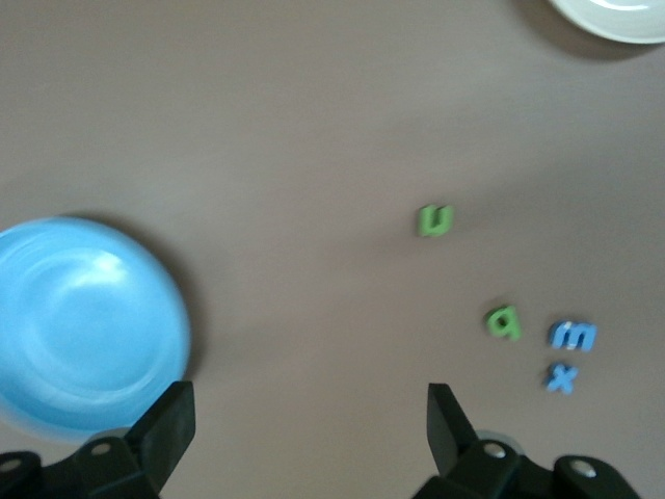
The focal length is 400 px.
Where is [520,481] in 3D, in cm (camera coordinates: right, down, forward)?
(4.5, 5.6, 9.8)

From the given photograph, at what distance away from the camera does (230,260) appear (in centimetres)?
35.2

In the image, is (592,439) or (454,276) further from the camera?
(592,439)

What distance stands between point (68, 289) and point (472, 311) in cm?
36.1

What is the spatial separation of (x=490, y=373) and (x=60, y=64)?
0.46 meters

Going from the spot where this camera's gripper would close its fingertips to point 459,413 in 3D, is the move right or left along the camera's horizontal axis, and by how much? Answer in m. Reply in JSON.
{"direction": "right", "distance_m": 0.049}

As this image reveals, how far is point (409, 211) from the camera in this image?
0.34m

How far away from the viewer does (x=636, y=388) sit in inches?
15.08

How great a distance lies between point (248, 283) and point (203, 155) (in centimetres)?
11.5

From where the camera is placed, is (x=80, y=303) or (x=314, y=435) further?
(x=314, y=435)

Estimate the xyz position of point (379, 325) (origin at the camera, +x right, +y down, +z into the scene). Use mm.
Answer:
(40, 65, 367)

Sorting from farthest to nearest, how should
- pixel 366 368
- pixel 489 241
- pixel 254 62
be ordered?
pixel 366 368
pixel 489 241
pixel 254 62

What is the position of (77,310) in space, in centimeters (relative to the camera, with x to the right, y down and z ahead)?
(-23.0, 5.0, 35.6)

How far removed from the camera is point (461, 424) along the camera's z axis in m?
0.12

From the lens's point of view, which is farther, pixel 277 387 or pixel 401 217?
pixel 277 387

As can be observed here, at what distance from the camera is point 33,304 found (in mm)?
355

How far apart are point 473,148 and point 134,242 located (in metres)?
0.29

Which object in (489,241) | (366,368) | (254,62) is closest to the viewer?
(254,62)

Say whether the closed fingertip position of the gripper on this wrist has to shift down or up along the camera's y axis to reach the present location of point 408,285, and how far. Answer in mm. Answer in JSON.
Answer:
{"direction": "up", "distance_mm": 34}

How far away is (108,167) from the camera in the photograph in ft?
1.10

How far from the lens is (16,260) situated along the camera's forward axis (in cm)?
34.2

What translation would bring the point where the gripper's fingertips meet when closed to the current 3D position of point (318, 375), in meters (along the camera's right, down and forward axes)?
(-0.006, 0.052, 0.212)

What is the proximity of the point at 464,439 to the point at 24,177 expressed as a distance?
391 millimetres

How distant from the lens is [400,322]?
36.7 cm

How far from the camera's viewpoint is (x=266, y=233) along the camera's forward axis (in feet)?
1.14

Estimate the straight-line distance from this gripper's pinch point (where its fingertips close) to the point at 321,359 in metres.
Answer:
0.21

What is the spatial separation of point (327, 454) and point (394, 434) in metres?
0.07
